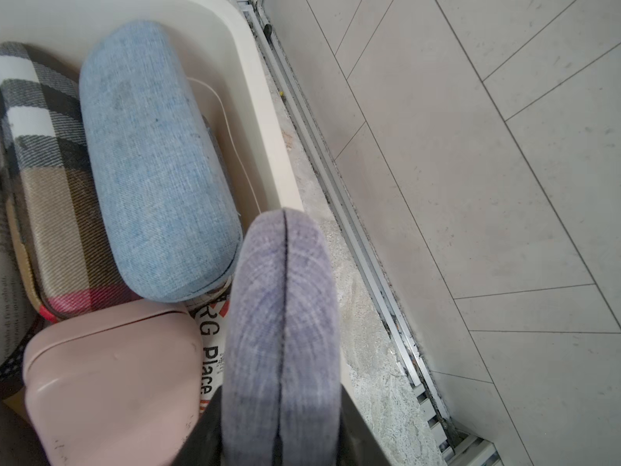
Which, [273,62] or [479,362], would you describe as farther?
[273,62]

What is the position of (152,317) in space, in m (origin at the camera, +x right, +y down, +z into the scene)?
(-0.077, 0.038, 0.116)

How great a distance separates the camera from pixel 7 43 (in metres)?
0.12

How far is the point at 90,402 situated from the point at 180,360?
0.04 metres

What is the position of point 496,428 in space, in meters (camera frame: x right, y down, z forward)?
(0.224, 0.224, 0.343)

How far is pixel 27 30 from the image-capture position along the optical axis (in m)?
0.12

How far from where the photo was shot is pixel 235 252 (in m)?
0.12

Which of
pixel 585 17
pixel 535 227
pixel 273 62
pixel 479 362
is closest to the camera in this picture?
pixel 585 17

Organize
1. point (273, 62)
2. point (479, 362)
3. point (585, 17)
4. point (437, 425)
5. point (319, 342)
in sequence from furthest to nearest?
point (273, 62), point (437, 425), point (479, 362), point (585, 17), point (319, 342)

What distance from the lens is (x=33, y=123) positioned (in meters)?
0.12

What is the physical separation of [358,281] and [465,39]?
24.5 centimetres

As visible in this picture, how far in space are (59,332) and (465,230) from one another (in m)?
0.34

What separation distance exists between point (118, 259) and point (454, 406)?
0.45 metres

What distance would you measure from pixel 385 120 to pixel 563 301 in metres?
0.24

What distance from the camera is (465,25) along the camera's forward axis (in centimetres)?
24.8

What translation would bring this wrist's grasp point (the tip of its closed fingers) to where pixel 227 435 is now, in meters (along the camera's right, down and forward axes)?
(-0.010, -0.005, -0.027)

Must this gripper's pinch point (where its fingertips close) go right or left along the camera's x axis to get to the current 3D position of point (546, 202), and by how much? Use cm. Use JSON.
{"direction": "right", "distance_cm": 20.1}

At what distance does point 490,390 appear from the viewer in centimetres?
33.4

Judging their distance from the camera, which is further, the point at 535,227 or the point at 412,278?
the point at 412,278

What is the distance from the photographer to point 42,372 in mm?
85

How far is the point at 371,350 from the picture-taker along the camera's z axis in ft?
1.07

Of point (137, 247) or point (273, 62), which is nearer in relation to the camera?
point (137, 247)

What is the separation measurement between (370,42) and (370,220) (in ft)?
0.68

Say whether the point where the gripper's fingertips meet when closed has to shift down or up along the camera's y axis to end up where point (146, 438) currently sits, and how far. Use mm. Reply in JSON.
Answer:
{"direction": "down", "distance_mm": 44}

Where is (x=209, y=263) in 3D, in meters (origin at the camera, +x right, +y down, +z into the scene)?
(-0.046, 0.013, 0.112)

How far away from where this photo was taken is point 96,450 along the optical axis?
104 millimetres

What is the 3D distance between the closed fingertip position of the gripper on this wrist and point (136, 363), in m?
0.07
